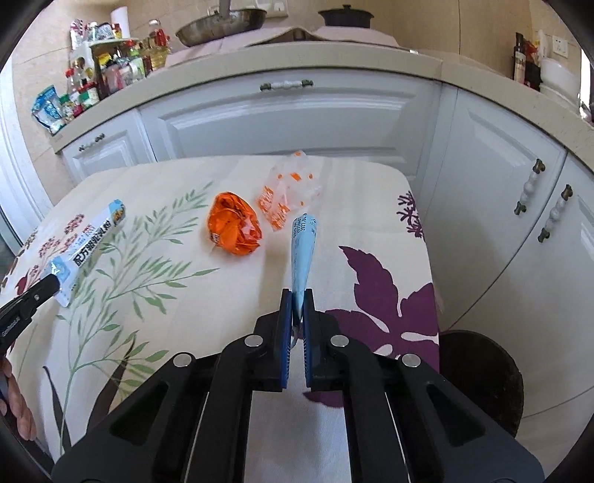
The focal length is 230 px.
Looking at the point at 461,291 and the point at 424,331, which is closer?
the point at 424,331

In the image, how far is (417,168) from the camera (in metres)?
0.61

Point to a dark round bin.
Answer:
[479, 375]

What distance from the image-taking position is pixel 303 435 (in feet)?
0.29

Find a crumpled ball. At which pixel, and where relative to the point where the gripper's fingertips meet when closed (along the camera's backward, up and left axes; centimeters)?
(234, 227), offset (-3.7, 4.6, 4.8)

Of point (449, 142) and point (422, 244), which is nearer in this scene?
point (422, 244)

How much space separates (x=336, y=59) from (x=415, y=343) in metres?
0.53

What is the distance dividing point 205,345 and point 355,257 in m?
0.13

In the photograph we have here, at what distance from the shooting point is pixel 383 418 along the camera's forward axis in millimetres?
43

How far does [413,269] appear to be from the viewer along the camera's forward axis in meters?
0.16

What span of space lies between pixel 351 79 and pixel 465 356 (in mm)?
611

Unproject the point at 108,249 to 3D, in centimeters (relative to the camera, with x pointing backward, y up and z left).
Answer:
(-19.9, -1.1, 21.9)

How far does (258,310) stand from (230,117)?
0.50 m

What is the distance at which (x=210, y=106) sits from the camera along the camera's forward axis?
45.3cm

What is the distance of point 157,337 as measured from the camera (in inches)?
5.14

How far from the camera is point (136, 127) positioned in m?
0.44

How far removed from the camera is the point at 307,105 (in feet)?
1.55

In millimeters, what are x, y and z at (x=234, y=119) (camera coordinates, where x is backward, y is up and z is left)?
(-484, 289, 152)

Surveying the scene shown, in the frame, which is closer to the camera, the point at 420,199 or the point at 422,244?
the point at 422,244
